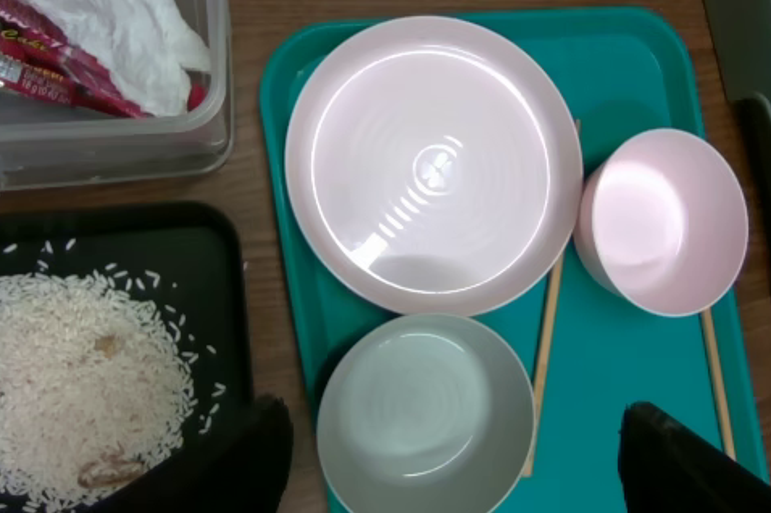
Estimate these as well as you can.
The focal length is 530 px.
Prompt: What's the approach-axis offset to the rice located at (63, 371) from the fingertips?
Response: about 136 millimetres

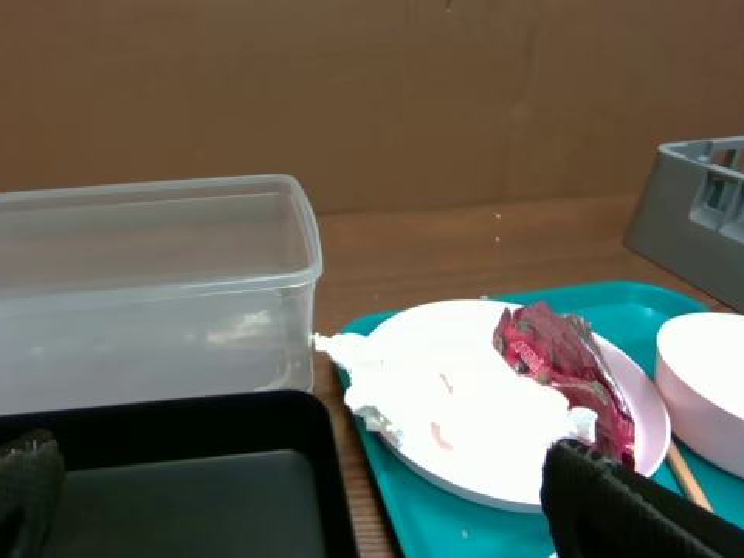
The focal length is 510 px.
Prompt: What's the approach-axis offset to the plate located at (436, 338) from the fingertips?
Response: about 255 millimetres

